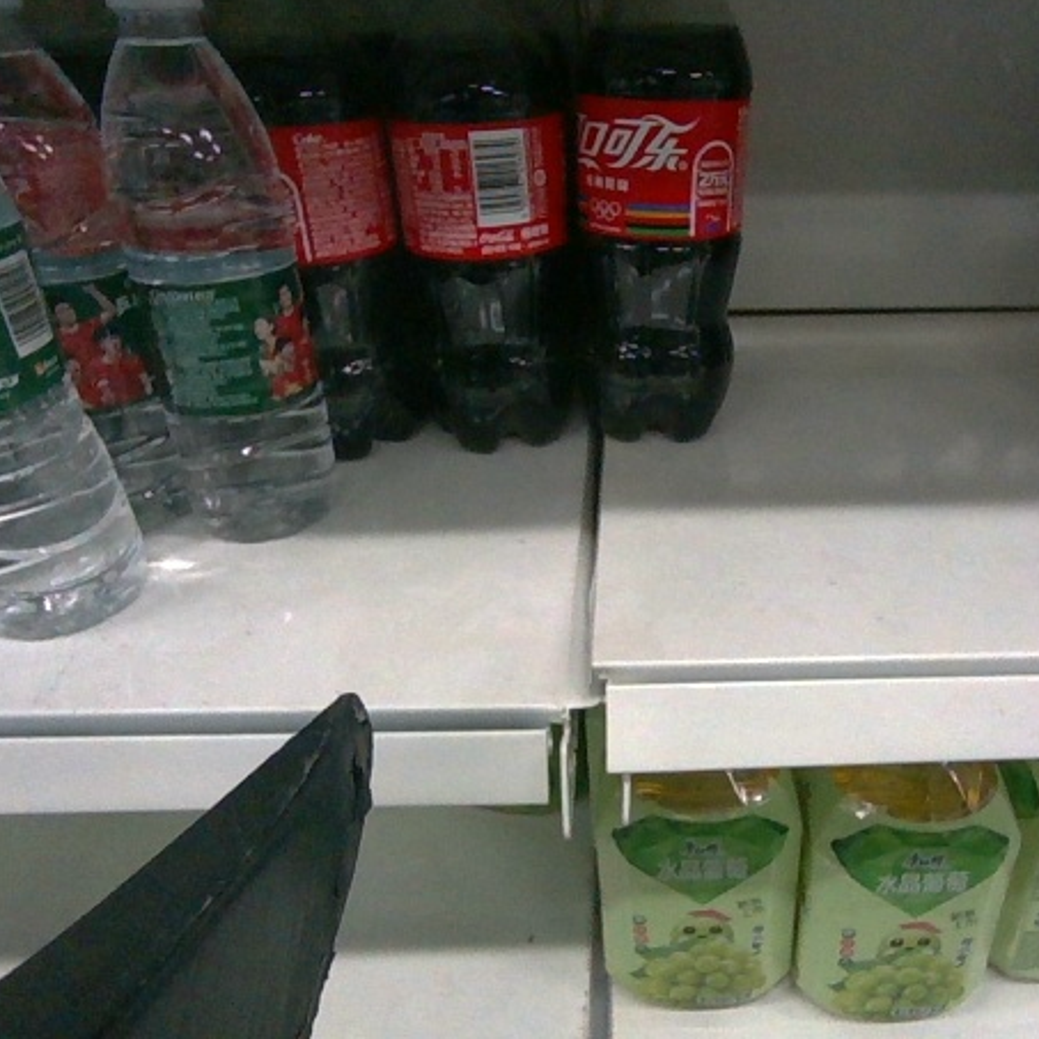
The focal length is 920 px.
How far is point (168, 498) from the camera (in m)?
0.40
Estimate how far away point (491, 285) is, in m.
0.42
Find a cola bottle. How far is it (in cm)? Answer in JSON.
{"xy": [666, 63], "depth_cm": 37.7}
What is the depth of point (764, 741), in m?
0.31
